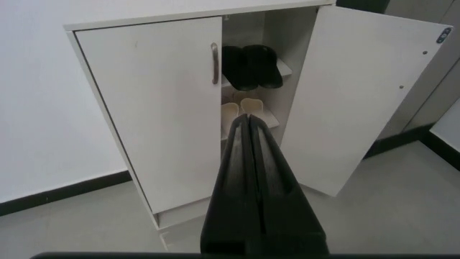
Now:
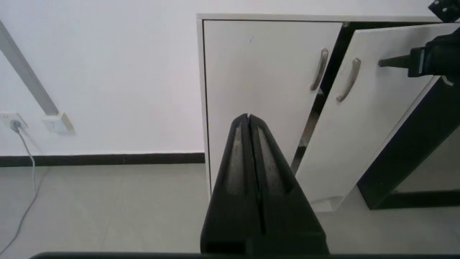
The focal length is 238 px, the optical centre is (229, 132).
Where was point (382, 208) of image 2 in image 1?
hidden
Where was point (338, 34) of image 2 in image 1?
[221, 27]
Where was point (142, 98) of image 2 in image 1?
[53, 125]
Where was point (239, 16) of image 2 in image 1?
[112, 22]
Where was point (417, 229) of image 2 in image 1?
[348, 190]
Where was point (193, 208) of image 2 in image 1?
[140, 228]
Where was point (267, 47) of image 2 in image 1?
[154, 50]
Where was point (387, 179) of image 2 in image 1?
hidden
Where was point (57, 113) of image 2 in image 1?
out of view
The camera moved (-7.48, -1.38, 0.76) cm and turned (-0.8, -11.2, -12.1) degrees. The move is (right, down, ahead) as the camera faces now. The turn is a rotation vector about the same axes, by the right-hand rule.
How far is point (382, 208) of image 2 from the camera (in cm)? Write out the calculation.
Match in image 1: hidden, so can't triangulate
Estimated depth ≈ 89.6 cm
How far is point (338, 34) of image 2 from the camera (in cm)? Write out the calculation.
Match in image 1: (221, 27)
Lens distortion: small
Corrected for the turn = (221, 27) rotated by (0.8, 11.2, 12.1) degrees = (291, 26)
Parallax in x = 291 − 338 = -47 px
Pixels from centre = 291 − 229 = 62 px
Depth = (focal length × move right − pixels from centre × move ahead) ÷ parallax = (238 × (-7.48) − 62 × 0.76) ÷ (-47) = (-1780.24 − 47.12) ÷ (-47) = -1827.36 ÷ (-47) = 38.9 cm
